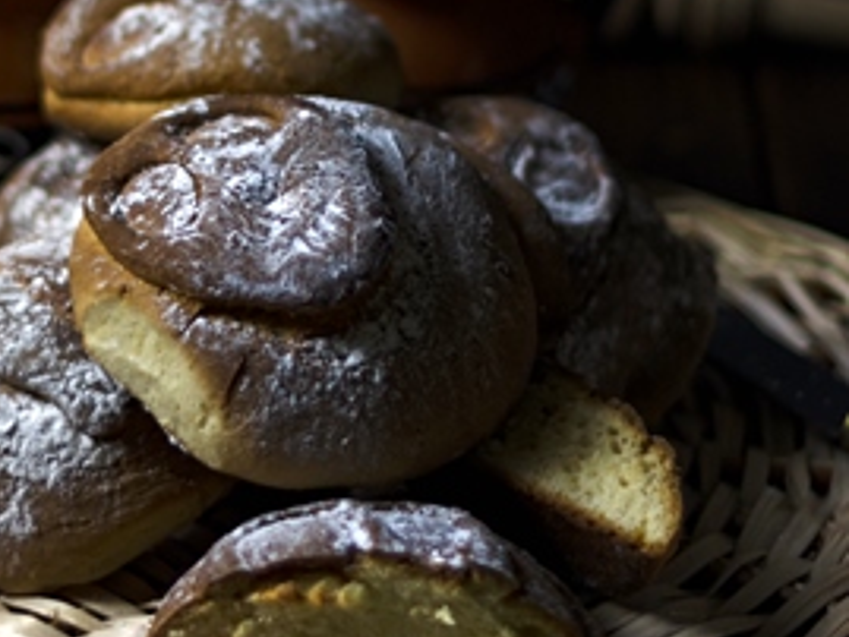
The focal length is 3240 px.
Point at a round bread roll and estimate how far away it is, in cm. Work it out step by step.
Location: (377, 607)
Edge pixels: (168, 594), (585, 619)
Size in pixels = √((585 - 168)² + (619 - 594)²) = 418 px
True size ≈ 9.2 cm
Depth = focal length · true size / size in pixels = 3240 · 9.2 / 418 = 71.3 cm
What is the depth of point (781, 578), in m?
0.757
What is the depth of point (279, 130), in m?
0.742
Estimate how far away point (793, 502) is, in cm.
78.3
